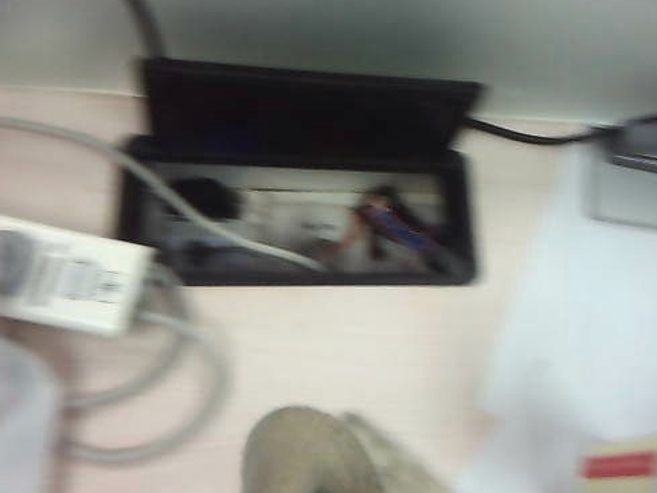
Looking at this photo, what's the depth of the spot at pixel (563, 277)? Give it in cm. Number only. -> 46.5
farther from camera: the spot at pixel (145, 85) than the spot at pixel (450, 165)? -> No
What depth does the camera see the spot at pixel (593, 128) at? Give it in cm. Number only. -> 51.1
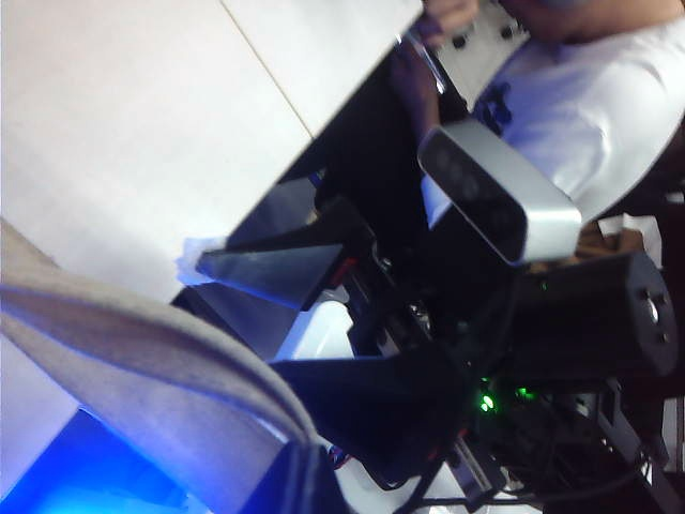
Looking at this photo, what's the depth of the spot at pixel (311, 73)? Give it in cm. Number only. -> 44.4
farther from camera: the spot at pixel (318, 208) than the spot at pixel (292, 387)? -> Yes
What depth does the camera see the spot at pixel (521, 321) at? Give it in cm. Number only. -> 26.0
